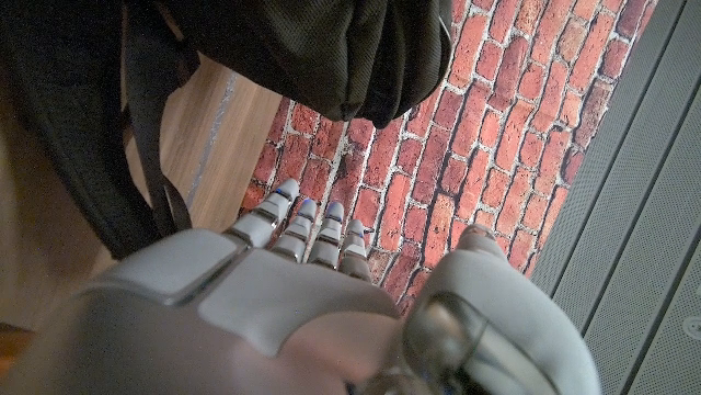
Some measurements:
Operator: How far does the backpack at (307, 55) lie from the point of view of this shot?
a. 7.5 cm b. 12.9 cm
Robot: b.
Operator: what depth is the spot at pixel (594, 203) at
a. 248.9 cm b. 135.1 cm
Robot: b.
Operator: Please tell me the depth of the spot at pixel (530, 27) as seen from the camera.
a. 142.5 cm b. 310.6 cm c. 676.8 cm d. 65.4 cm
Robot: d.
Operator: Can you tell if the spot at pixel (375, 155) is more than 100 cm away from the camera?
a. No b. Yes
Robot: a.
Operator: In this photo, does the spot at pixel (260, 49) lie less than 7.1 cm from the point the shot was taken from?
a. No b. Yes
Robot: a.
